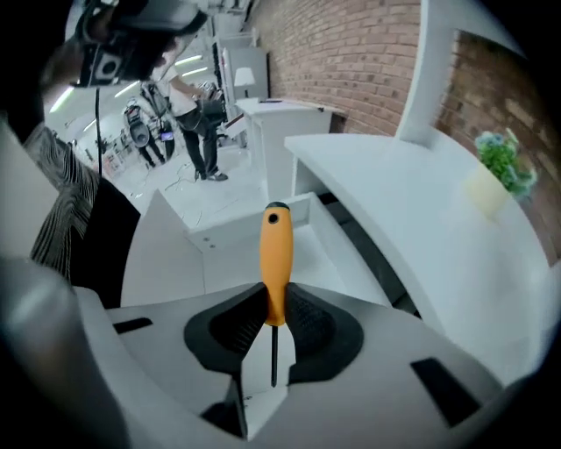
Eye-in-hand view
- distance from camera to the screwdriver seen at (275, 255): 10.6 centimetres.
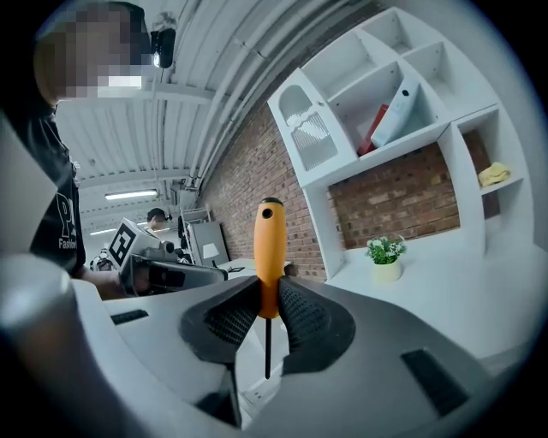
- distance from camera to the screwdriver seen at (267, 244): 10.5 centimetres.
